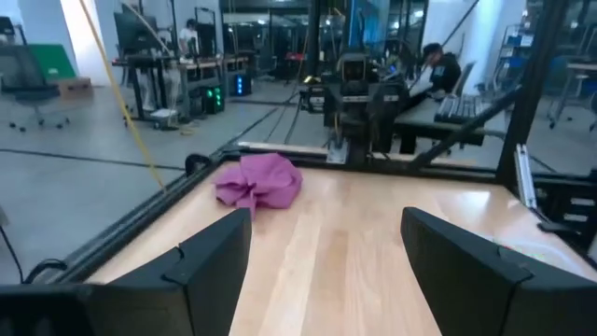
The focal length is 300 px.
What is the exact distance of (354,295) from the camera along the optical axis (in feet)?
1.30

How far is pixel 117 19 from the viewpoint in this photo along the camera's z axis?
149.36 inches

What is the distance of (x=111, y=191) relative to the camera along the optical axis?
2417 millimetres

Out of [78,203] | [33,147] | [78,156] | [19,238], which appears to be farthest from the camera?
[33,147]

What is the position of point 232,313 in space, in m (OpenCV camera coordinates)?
(-0.020, 0.041, 0.088)

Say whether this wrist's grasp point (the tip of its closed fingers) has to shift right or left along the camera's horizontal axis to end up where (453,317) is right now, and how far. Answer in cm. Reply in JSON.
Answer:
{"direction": "right", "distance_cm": 2.9}

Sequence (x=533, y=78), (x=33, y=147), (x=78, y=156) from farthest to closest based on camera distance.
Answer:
(x=33, y=147) > (x=78, y=156) > (x=533, y=78)

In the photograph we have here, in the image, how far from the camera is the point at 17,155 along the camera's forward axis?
3099mm

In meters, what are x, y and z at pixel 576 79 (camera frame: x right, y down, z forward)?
(3.994, -1.318, 4.327)

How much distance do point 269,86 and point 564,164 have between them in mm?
4090

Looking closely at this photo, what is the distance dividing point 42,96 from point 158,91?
4.740 ft

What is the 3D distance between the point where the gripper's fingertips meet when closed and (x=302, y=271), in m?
0.35

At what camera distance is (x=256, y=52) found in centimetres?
501.0

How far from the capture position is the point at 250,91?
5097 mm

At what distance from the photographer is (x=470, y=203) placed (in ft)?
2.12

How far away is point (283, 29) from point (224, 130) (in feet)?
7.01

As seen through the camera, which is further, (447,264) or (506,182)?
(506,182)

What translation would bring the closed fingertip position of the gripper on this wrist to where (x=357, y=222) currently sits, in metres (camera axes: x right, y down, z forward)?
(0.096, 0.078, 0.458)

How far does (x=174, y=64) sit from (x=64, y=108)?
202.3 cm

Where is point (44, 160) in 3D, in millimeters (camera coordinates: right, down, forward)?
(-2589, -109, 3011)

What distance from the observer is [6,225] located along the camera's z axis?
195.4 centimetres

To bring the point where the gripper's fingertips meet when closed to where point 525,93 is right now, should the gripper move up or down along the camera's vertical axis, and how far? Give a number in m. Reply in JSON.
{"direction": "up", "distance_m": 0.190}

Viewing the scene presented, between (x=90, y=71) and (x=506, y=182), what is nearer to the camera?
(x=506, y=182)

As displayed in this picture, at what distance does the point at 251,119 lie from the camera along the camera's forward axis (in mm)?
4460

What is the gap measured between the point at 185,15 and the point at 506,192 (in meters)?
4.91

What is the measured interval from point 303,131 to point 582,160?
116.72 inches
